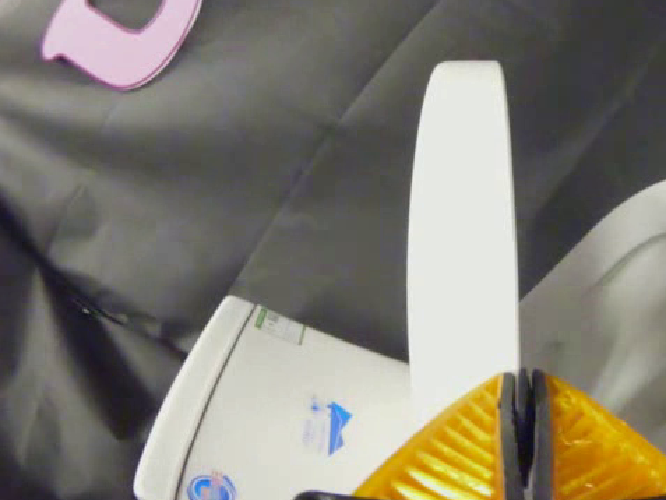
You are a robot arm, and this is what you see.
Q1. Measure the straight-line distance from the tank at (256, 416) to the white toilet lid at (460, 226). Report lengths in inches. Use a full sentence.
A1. The estimated distance from the white toilet lid at (460, 226) to the tank at (256, 416) is 14.0 in.

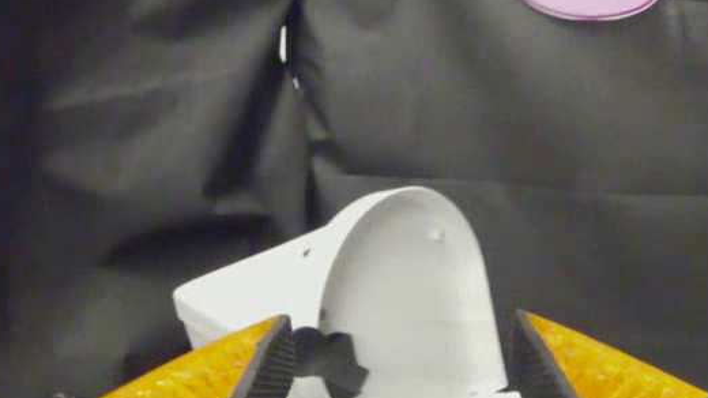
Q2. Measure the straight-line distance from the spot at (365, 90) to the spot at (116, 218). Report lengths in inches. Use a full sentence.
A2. The estimated distance from the spot at (116, 218) to the spot at (365, 90) is 18.2 in.

